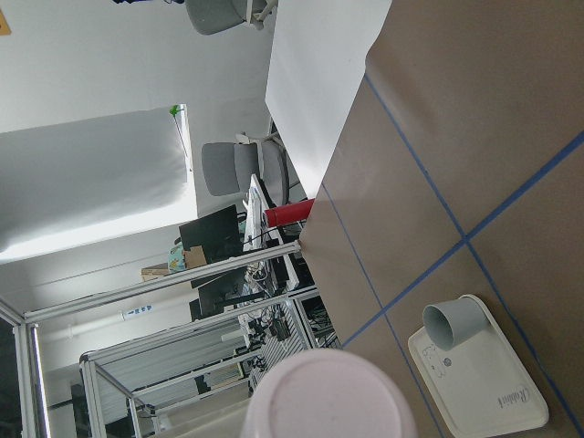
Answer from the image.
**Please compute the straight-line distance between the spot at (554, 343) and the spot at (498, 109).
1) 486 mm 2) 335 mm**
2) 335 mm

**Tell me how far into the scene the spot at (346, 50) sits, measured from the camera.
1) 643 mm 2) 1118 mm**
2) 1118 mm

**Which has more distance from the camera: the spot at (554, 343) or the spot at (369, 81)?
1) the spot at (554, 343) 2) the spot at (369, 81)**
2) the spot at (369, 81)

